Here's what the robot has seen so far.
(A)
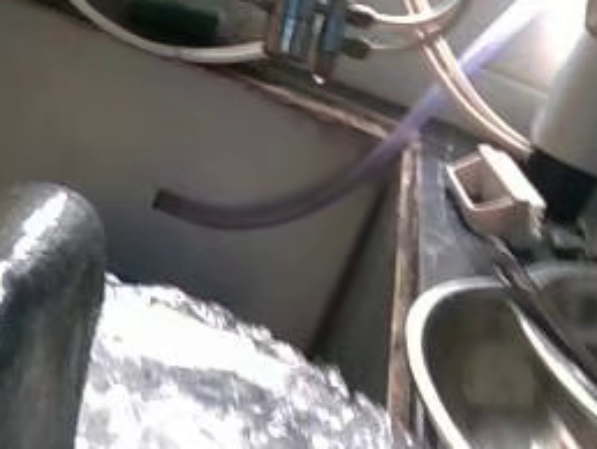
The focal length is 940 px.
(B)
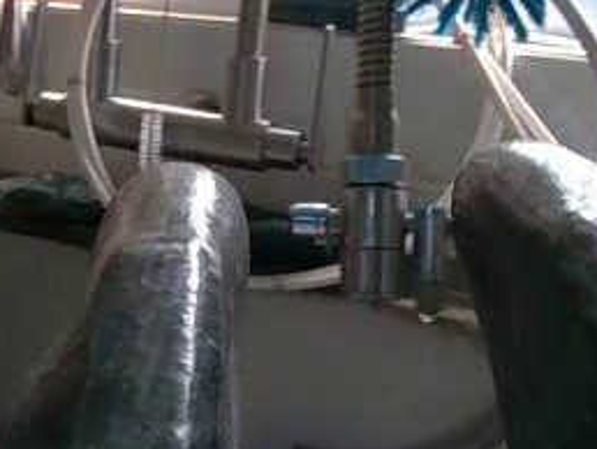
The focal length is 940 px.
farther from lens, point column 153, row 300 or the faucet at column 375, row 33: The faucet at column 375, row 33.
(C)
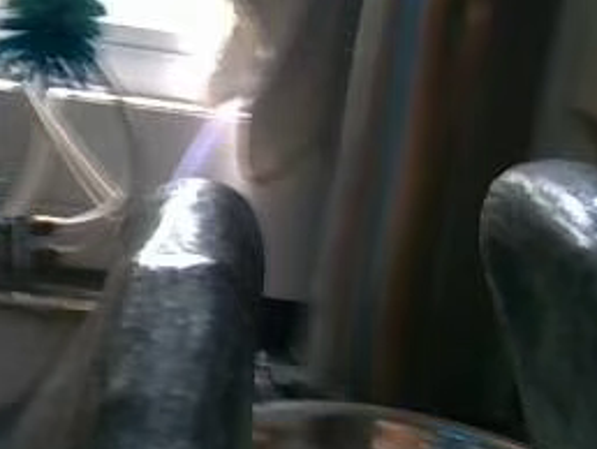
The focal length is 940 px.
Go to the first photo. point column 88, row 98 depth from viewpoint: 24.7 inches.
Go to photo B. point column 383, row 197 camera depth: 13.1 inches.
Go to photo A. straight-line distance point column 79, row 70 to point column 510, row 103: 11.6 inches.
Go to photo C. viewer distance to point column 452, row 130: 17.4 inches.
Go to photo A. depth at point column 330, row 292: 25.1 inches.
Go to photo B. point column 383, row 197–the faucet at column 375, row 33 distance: 2.4 inches.
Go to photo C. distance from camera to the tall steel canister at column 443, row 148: 17.5 inches.
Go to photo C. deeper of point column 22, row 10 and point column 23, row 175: Point column 23, row 175.
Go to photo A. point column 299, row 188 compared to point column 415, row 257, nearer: Point column 415, row 257.
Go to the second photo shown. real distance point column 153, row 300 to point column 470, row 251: 1.7 inches.
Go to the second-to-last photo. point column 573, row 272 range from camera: 2.9 inches.
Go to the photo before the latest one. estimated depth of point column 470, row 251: 3.9 inches.
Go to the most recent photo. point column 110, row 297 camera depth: 2.8 inches.
